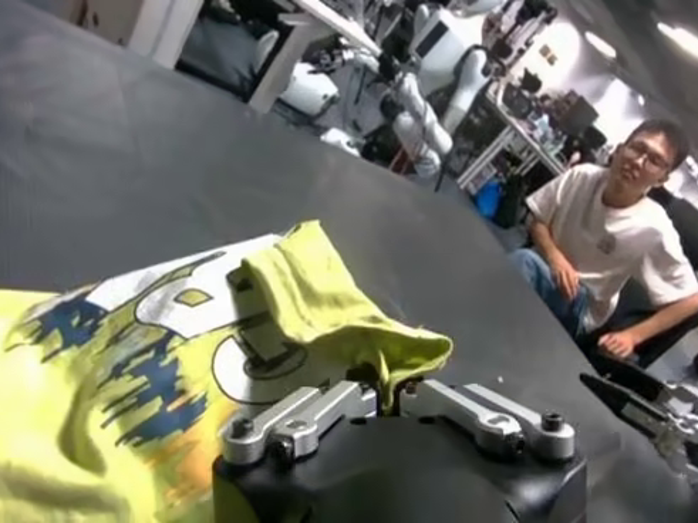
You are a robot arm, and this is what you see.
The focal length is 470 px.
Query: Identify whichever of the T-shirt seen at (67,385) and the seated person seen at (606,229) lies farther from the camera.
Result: The seated person.
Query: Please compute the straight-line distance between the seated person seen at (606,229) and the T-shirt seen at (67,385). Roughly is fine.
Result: 164 cm.
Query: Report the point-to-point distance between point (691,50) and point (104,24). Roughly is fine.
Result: 537 cm.
